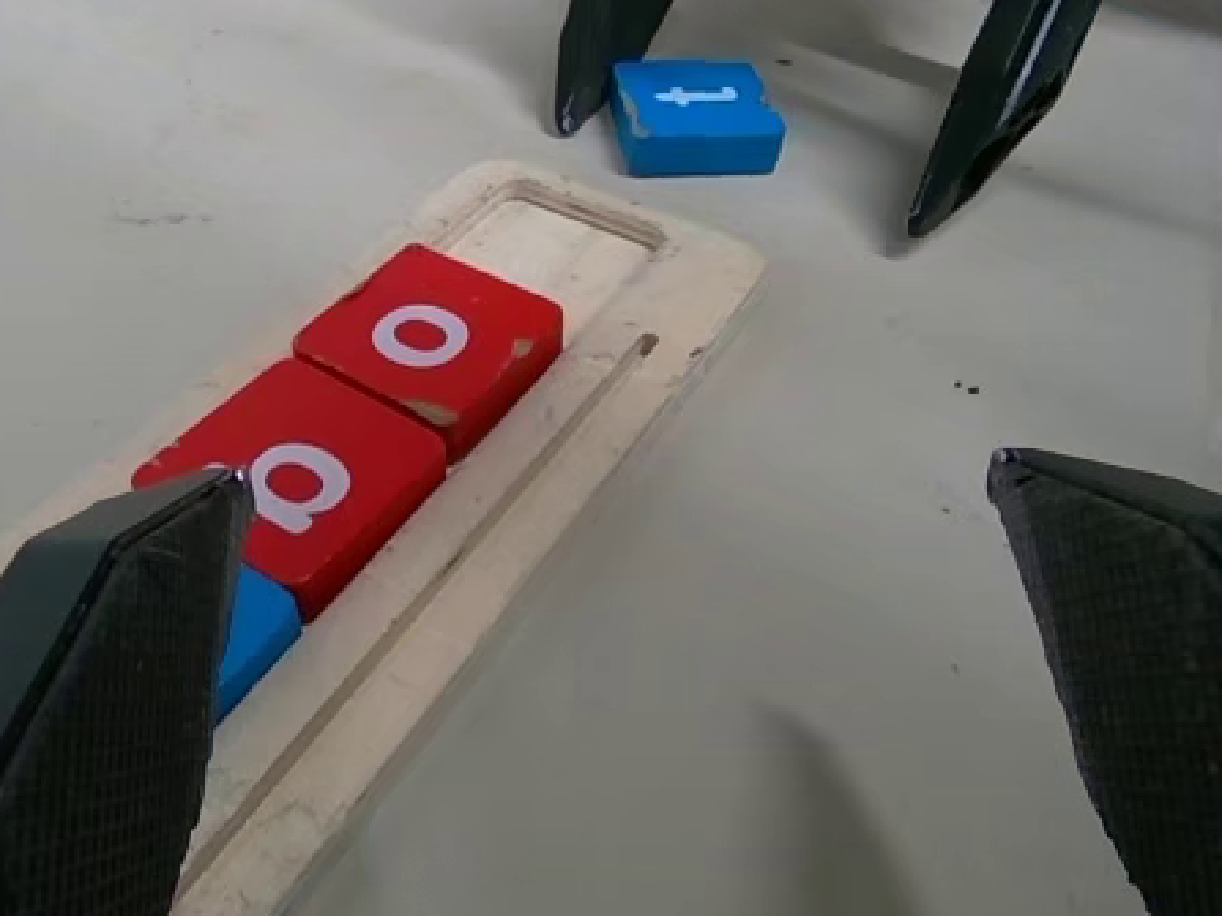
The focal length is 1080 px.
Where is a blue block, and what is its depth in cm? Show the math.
Pixel: (690, 121)
Edges: (616, 118), (780, 118)
Span in the image = 780 - 616 = 164 px
Actual span ~ 3.3 cm
Depth = focal length * actual span / span in the image = 1080 * 3.3 / 164 = 21.7 cm
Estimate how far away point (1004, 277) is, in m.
0.199
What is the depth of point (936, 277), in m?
0.199
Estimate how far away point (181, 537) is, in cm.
8.6
